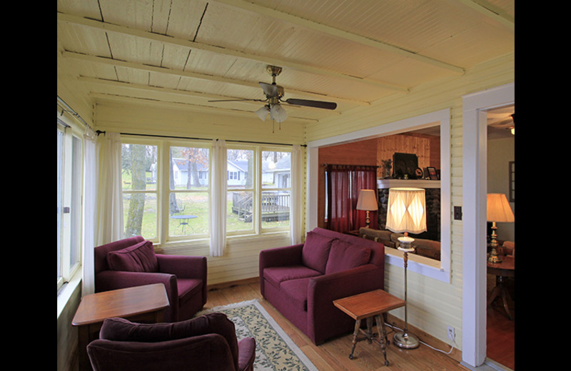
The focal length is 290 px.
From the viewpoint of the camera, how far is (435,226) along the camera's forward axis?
5621 mm

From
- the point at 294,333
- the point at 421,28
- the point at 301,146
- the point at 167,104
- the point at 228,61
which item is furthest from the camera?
the point at 301,146

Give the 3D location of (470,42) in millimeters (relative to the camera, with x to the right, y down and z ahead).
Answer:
(1354, -1046, 2109)

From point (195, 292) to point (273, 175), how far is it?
226 centimetres

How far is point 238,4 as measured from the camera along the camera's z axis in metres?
1.64

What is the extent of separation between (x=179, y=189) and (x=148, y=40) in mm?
2469

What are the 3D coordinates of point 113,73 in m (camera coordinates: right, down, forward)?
(-1.65, -1.08, 2.78)

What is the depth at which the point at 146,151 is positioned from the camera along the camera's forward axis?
4.04 metres

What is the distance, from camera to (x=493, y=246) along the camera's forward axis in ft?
11.3

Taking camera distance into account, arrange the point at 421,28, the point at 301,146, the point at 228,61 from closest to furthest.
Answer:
the point at 421,28 → the point at 228,61 → the point at 301,146

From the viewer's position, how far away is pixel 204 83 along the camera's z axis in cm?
305

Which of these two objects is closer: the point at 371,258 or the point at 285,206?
the point at 371,258

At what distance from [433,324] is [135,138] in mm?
4162

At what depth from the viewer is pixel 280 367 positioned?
2514 mm

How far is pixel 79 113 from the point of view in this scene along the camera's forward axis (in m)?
2.92

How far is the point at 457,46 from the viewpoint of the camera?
2.18m

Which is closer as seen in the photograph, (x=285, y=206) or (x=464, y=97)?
(x=464, y=97)

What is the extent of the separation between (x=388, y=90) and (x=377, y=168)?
2.84m

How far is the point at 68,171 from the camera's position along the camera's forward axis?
2814 mm

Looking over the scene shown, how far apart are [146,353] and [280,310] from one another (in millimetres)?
2333

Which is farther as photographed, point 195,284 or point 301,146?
point 301,146

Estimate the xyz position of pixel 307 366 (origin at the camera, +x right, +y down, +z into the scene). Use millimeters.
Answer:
(190, 1578, 2516)

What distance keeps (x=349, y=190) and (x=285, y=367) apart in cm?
342
